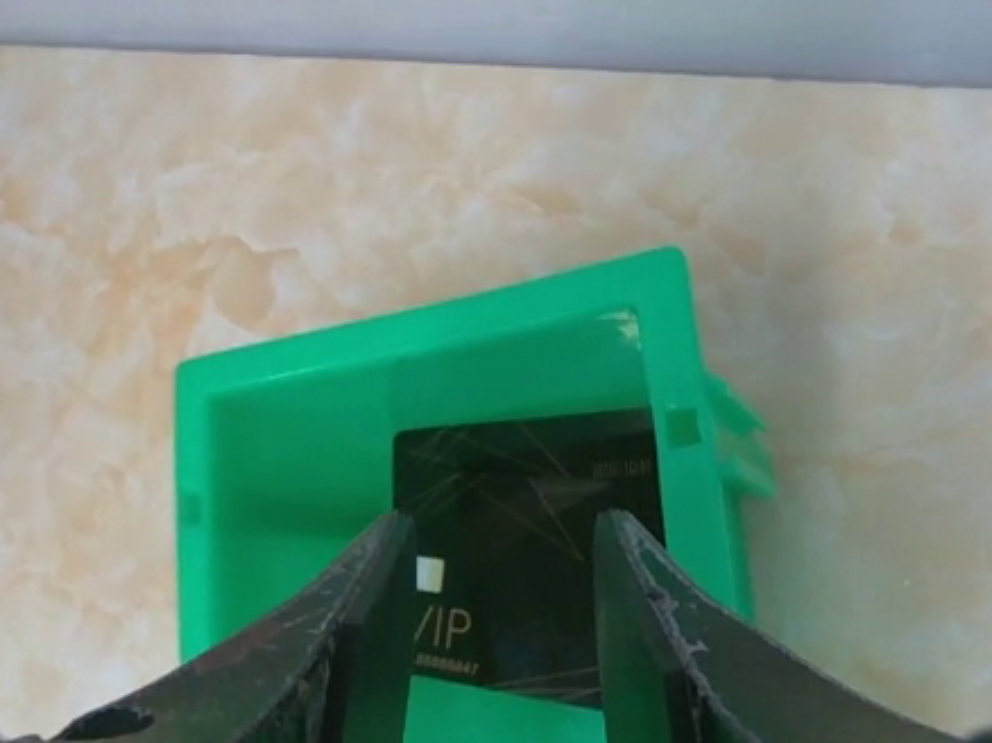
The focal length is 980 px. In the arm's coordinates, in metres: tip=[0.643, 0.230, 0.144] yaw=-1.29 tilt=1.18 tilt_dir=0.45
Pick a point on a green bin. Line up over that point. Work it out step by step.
Green bin: pixel (574, 343)
Going straight down, the gripper lands at: (676, 586)
Offset right in the image ≈ -0.003 m
Offset up in the image ≈ 0.043 m
Image right, in the arm's axes = (cos(yaw), sin(yaw)) = (cos(-1.29), sin(-1.29)) = (0.277, -0.961)
Image up, in the arm's axes = (-sin(yaw), cos(yaw)) = (0.961, 0.277)
Move = offset right * image right + offset up * image up = -0.003 * (0.277, -0.961) + 0.043 * (0.961, 0.277) = (0.040, 0.015) m
Target = tip + move = (0.643, 0.230) + (0.040, 0.015) = (0.683, 0.245) m
Length of the move = sqrt(0.040^2 + 0.015^2) = 0.043 m
Lined up already (within 0.02 m)? 0.043 >= 0.02, so no
